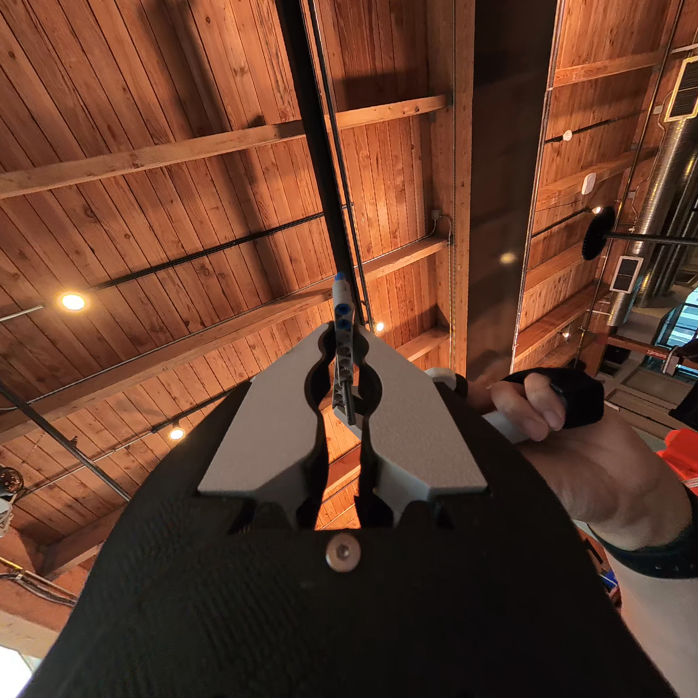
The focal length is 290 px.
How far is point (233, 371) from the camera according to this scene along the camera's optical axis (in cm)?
278.3

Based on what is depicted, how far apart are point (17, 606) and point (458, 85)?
17.192 ft

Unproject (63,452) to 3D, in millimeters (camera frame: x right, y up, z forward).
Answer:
(-2195, -792, 2251)

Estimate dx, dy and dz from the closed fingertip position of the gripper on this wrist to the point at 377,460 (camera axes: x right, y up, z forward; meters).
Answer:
(0.008, -0.040, -0.083)

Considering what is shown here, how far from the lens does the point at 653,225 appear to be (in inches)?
194.06

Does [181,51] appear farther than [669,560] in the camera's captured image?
Yes

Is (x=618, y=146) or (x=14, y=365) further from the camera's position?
(x=618, y=146)

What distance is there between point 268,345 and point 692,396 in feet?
9.921

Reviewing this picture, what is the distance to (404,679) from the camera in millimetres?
38

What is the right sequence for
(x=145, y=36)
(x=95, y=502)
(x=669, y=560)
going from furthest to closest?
1. (x=95, y=502)
2. (x=145, y=36)
3. (x=669, y=560)

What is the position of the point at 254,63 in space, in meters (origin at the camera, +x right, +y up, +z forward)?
(-0.646, 1.957, 2.005)

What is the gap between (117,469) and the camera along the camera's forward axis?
254.7cm

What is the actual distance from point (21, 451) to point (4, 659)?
5.636 feet

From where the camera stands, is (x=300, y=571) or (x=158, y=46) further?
(x=158, y=46)

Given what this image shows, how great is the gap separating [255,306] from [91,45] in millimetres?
1750

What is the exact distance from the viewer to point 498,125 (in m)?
2.424

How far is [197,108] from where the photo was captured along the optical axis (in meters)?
1.938

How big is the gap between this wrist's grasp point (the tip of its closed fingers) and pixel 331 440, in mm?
3894

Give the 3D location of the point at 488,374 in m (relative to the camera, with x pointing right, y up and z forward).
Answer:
(1.858, -0.336, 3.892)

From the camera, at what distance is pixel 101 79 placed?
5.488 feet

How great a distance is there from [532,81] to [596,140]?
367.8 centimetres

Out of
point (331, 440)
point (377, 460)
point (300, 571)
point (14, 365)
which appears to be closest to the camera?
point (300, 571)

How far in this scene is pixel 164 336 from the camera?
2351mm

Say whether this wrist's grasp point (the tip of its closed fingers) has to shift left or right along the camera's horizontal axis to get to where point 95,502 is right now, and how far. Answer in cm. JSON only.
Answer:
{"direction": "left", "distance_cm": 219.7}

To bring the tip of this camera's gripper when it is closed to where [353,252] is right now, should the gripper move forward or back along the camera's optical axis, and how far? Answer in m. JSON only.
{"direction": "forward", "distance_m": 2.746}

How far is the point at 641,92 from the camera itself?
15.090ft

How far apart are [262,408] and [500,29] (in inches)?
130.00
